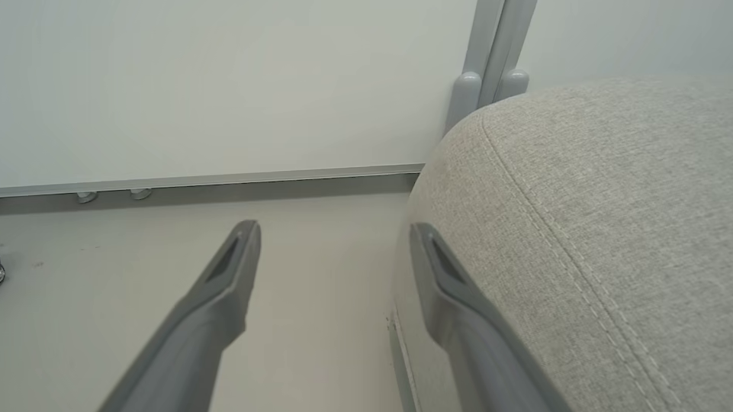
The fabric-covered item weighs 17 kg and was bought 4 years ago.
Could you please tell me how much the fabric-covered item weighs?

The fabric-covered item weighs 17 kg.

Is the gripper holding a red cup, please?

No, there is nothing between the gripper's fingers.

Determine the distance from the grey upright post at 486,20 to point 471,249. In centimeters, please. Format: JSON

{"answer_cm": 36.8}

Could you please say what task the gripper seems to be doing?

The open, empty gripper seems to be moving around or looking over the area, though no clear task is visible.

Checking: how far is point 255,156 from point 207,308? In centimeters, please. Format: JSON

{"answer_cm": 50.4}

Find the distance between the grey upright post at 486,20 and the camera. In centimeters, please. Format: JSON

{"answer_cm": 47.4}

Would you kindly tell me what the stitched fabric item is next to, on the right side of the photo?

The right gripper finger

